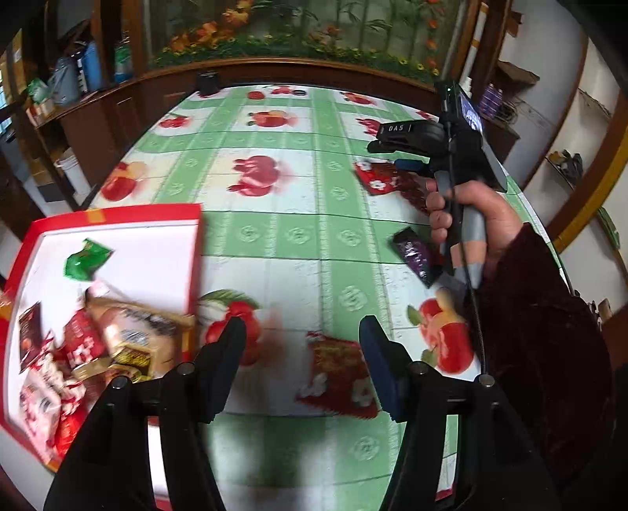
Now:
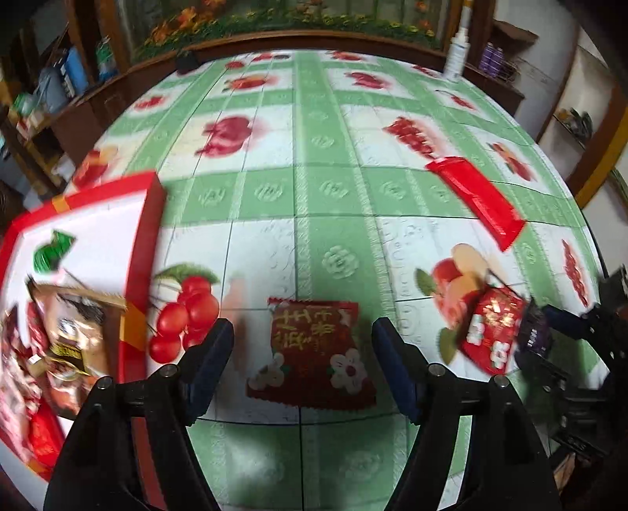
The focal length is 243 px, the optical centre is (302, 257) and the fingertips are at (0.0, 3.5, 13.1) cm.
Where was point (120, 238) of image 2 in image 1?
[169, 261]
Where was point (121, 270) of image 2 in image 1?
[175, 290]
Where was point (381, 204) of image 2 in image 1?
[384, 254]
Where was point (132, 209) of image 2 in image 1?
[181, 236]
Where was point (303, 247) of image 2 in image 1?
[326, 285]
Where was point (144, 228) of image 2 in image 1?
[195, 256]
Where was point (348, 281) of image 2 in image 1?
[358, 313]
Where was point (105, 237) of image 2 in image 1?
[150, 256]
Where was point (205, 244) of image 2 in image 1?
[245, 275]
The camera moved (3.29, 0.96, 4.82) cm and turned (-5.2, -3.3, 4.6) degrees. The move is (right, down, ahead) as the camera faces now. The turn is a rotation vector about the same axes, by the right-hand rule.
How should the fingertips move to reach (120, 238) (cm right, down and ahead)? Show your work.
In image 1: (169, 261)
Lens distortion: too large to triangulate
Estimated depth ≈ 15.9 cm
Right of the camera ≈ -15.1 cm
Down from the camera ≈ -1.6 cm
Offset = (right, down, depth) - fingertips = (-15.1, -1.6, 15.9) - (0.0, 3.5, 13.1) = (-15.1, -5.1, 2.8) cm
Between the fingers? no
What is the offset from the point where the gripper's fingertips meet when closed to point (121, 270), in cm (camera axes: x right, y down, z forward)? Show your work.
In image 1: (175, 290)
Lens distortion: too large to triangulate
Estimated depth ≈ 14.6 cm
Right of the camera ≈ -13.6 cm
Down from the camera ≈ 0.9 cm
Offset = (right, down, depth) - fingertips = (-13.6, 0.9, 14.6) - (0.0, 3.5, 13.1) = (-13.6, -2.6, 1.5) cm
Between the fingers? no
